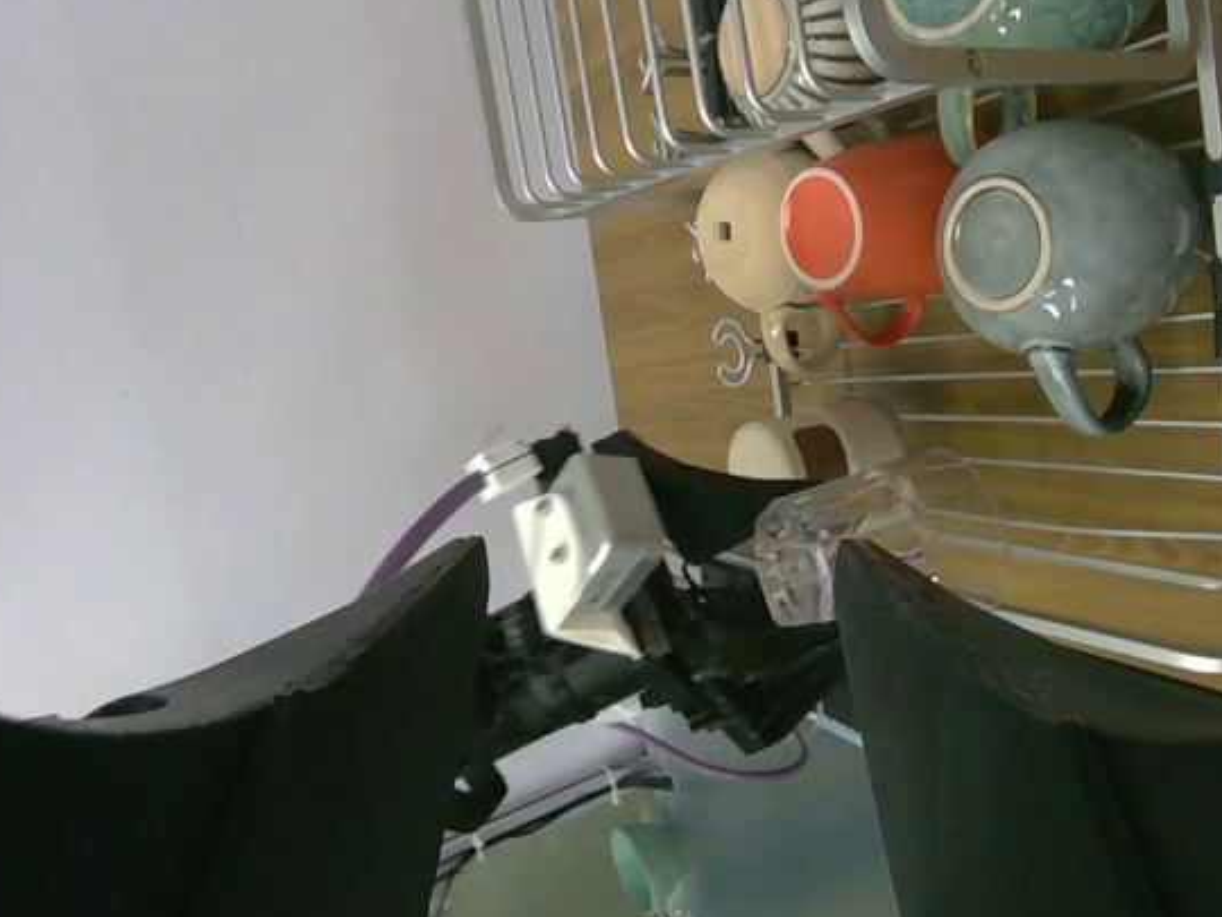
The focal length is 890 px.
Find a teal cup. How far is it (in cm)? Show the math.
Pixel: (650, 861)
Endpoints: (618, 873), (684, 873)
Size in the image = 684 − 618 = 66 px
Physical size ≈ 7.7 cm
Distance = focal length × physical size ÷ size in the image = 890 × 7.7 ÷ 66 = 103.8 cm
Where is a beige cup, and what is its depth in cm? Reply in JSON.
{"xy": [822, 442], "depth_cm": 50.5}
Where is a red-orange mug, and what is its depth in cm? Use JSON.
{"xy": [863, 213], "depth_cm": 38.7}
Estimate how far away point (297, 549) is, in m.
0.847
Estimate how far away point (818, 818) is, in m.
0.759
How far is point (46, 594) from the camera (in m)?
0.748
